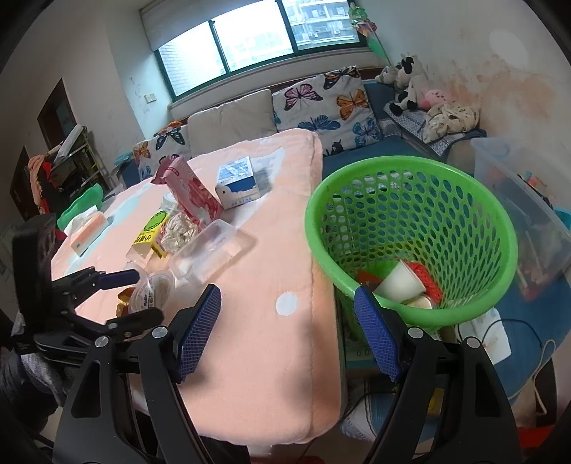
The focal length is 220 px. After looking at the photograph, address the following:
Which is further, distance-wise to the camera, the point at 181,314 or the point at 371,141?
the point at 371,141

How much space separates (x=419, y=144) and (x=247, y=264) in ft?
3.493

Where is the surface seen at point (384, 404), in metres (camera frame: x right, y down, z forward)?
(0.185, 0.332, 0.288)

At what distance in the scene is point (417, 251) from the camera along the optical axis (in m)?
0.377

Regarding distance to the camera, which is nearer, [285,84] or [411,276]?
[411,276]

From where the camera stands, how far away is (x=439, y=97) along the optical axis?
28.32 inches

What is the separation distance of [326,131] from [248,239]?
1.026 m

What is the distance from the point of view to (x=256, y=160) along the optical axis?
1.583ft

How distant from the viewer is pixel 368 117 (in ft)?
3.524

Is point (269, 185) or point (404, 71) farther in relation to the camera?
point (404, 71)

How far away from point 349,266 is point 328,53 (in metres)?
1.954

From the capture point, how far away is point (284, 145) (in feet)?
1.683

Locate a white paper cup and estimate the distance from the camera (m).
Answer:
[398, 284], 0.324 m

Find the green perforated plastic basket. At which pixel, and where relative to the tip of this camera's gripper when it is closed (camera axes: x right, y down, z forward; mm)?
(410, 228), offset (228, -40, 233)

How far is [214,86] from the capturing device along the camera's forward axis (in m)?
1.667

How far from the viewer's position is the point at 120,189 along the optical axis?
1543 mm

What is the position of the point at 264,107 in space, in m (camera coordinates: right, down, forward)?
(-0.124, -0.696, 1.109)

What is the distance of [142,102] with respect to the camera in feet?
4.498

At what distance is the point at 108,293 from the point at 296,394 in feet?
1.094
